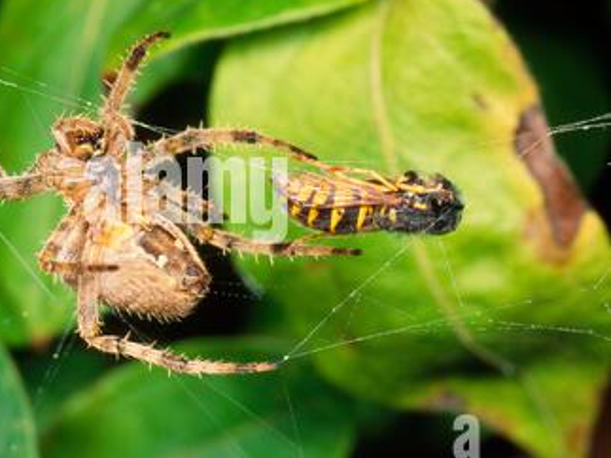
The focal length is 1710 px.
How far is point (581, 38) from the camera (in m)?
0.128
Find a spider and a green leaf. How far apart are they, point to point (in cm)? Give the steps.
Spider: pixel (97, 222), depth ≈ 12.2 cm
Green leaf: pixel (201, 424), depth ≈ 13.2 cm
Offset in the image plane ≈ 1.7 cm
Depth offset = 13.2 - 12.2 = 1.0 cm
Total distance = √(offset in the image plane² + depth offset²) = √(1.7² + 1.0²) = 2.0 cm
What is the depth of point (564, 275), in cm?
10.8
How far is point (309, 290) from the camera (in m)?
0.116
